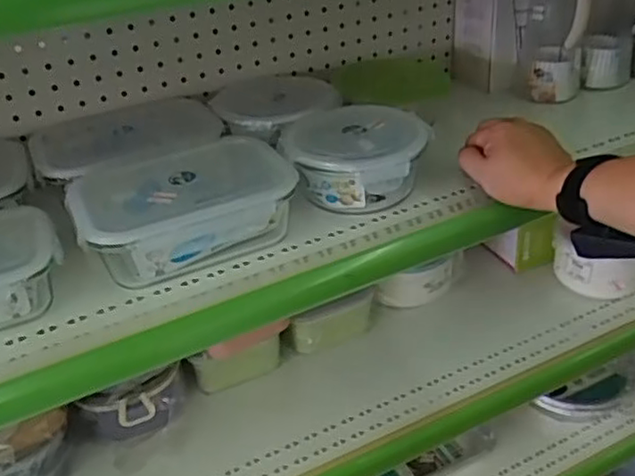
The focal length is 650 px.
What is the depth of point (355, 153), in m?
0.652
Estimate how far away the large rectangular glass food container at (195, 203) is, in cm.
63.1
